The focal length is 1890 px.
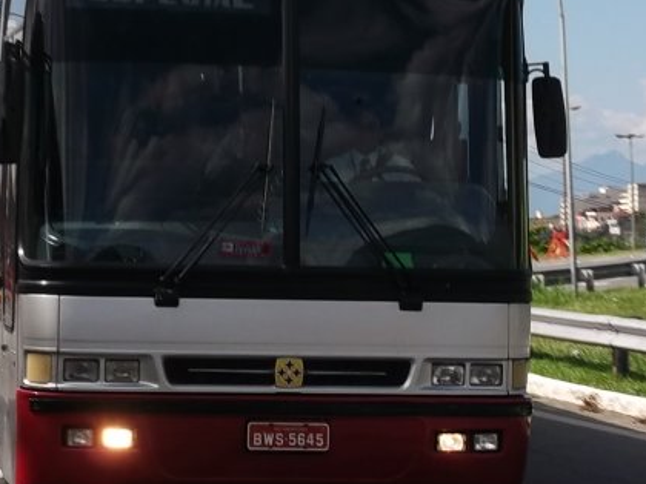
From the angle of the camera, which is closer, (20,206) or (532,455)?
(20,206)

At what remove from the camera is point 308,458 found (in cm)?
849

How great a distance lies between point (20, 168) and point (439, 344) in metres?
2.07

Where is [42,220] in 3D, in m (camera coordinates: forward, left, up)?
(8.49, 1.27, 0.10)

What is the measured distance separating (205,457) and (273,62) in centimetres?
183

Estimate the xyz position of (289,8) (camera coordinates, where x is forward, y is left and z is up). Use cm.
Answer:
(876, 15, 109)

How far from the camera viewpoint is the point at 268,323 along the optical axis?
8.48 metres

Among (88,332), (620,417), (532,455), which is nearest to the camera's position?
(88,332)

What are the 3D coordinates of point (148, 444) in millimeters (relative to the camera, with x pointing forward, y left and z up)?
(8380, 774, -900)

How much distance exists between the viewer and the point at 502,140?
8931mm

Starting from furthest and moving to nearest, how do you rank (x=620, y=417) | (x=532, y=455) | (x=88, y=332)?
1. (x=620, y=417)
2. (x=532, y=455)
3. (x=88, y=332)

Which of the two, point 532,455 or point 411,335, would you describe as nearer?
point 411,335

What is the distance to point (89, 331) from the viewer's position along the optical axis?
836 cm

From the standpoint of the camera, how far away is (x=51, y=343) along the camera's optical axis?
8358mm

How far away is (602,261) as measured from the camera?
66376 mm

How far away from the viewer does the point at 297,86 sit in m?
8.68

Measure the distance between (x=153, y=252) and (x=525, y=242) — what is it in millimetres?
1757

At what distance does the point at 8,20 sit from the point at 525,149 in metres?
2.69

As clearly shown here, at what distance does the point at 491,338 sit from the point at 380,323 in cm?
54

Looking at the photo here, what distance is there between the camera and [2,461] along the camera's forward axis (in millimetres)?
9334

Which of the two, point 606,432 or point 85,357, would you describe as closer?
point 85,357

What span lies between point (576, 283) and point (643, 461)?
78.7 ft

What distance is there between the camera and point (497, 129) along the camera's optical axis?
8.94 metres
